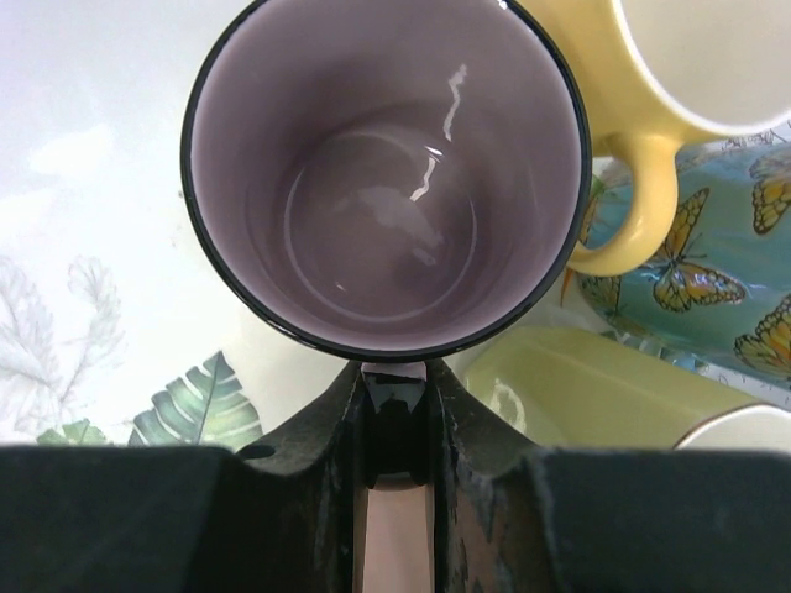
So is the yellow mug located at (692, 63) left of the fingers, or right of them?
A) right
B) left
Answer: A
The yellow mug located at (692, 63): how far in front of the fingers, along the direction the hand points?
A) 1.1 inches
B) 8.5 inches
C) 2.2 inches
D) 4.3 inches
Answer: C
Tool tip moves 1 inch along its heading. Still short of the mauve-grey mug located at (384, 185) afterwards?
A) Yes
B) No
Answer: A
